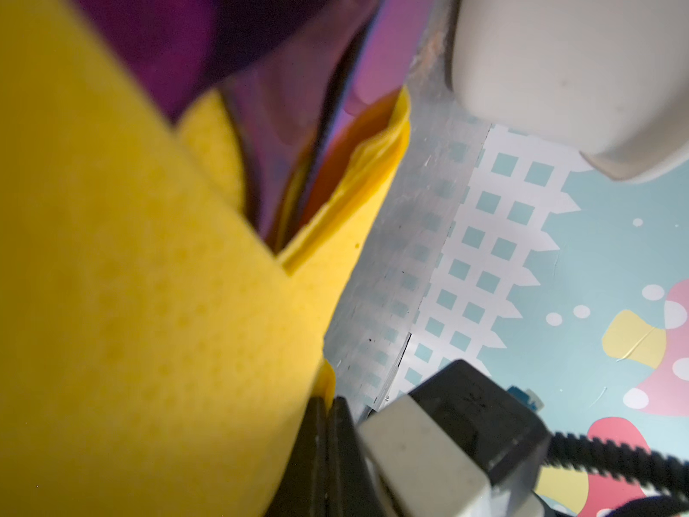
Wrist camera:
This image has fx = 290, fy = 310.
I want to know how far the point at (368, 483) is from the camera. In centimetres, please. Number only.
6
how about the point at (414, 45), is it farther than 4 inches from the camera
no
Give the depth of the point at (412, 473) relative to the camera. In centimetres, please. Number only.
7
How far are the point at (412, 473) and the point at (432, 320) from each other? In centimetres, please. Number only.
54
